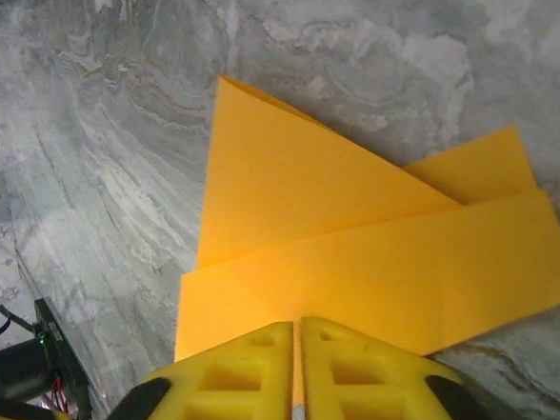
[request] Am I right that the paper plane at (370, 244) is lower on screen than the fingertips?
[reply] No.
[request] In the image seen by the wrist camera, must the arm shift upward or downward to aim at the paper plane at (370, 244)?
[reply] Up.
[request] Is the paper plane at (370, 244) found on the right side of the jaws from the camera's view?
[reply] Yes.
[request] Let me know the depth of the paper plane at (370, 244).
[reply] 7.4 centimetres.
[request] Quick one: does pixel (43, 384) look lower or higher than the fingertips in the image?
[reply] Lower.
